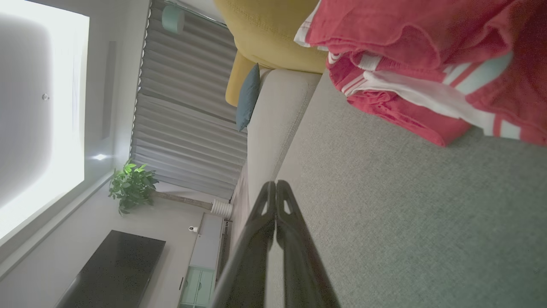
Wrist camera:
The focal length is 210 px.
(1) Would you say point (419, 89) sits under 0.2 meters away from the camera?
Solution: Yes
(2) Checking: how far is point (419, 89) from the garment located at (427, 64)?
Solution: The distance is about 0.04 meters.
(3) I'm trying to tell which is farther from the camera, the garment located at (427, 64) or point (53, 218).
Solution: Point (53, 218), by depth.
